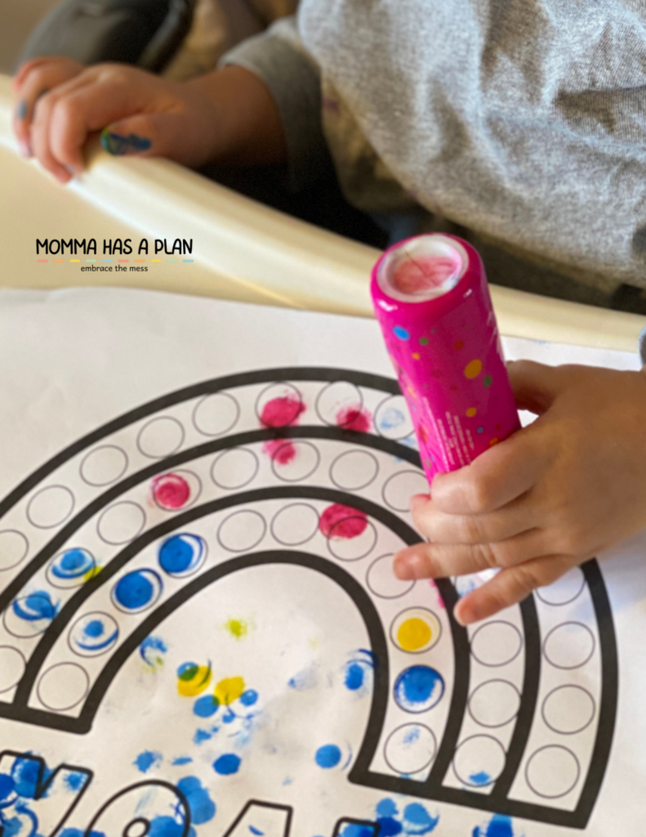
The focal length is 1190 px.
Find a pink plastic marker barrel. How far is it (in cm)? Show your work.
Position in the image: (444, 347)
Opposite edges: (417, 237), (471, 461)
Size in pixels = sqrt((471 - 417)^2 + (461 - 237)^2) = 230 px
Actual size: about 7.5 cm
Distance from the camera = focal length * actual size / size in pixels = 1190 * 7.5 / 230 = 38.8 cm
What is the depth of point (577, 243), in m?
0.539
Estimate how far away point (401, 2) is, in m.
0.547
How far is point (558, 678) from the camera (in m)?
0.437
